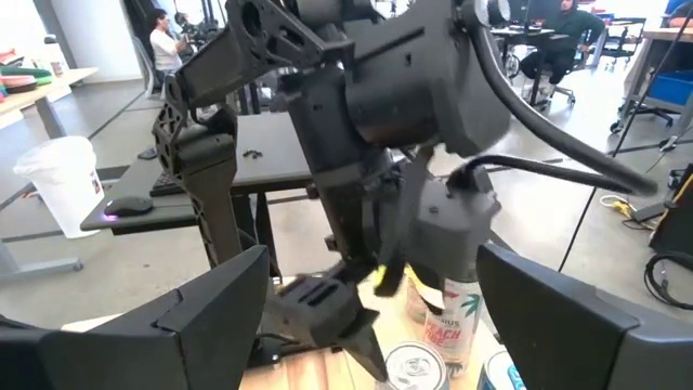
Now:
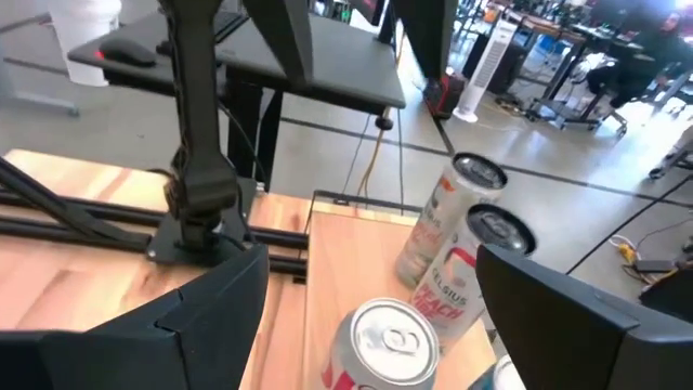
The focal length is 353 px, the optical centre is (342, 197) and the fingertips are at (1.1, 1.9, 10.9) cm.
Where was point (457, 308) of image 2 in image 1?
[455, 329]
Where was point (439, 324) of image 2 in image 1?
[448, 345]
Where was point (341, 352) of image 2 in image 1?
[381, 386]
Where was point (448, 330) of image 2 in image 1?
[456, 348]
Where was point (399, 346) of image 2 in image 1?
[417, 371]
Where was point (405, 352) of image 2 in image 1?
[423, 374]
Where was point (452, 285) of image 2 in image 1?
[446, 315]
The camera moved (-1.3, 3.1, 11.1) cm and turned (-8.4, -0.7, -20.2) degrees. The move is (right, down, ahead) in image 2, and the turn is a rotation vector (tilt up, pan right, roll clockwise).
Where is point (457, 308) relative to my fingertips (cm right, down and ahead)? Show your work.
Same point in image 1: (455, 329)
Lens distortion: small
Corrected for the turn = (455, 329) rotated by (8.4, 0.7, 20.2) degrees = (413, 304)
Disparity in x = 413 - 457 = -44 px
Pixels from centre = 413 - 342 = 71 px
Depth = (focal length * move right - pixels from centre * move ahead) / disparity = (353 * (-1.3) - 71 * 11.1) / (-44) = (-458.9 - 788.1) / (-44) = -1247 / (-44) = 28.3 cm
Right of the camera = (x - centre x) * depth / focal length = (457 - 342) * 28.3 / 353 = 9.2 cm
Down from the camera = (y - centre y) * depth / focal length = (308 - 197) * 28.3 / 353 = 8.9 cm
Offset = (right, down, depth) - fingertips = (9.2, 8.9, 28.3) - (1.1, 1.9, 10.9) = (8.1, 7.0, 17.4) cm
Between the fingers? no
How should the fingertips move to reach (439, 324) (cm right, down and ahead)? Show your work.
Same point in image 1: (448, 345)
Lens distortion: small
Corrected for the turn = (448, 345) rotated by (8.4, 0.7, 20.2) degrees = (401, 315)
Disparity in x = 401 - 439 = -38 px
Pixels from centre = 401 - 342 = 59 px
Depth = (focal length * move right - pixels from centre * move ahead) / disparity = (353 * (-1.3) - 59 * 11.1) / (-38) = (-458.9 - 654.9) / (-38) = -1113.8 / (-38) = 29.3 cm
Right of the camera = (x - centre x) * depth / focal length = (439 - 342) * 29.3 / 353 = 8.1 cm
Down from the camera = (y - centre y) * depth / focal length = (324 - 197) * 29.3 / 353 = 10.5 cm
Offset = (right, down, depth) - fingertips = (8.1, 10.5, 29.3) - (1.1, 1.9, 10.9) = (7.0, 8.6, 18.4) cm
Between the fingers? no
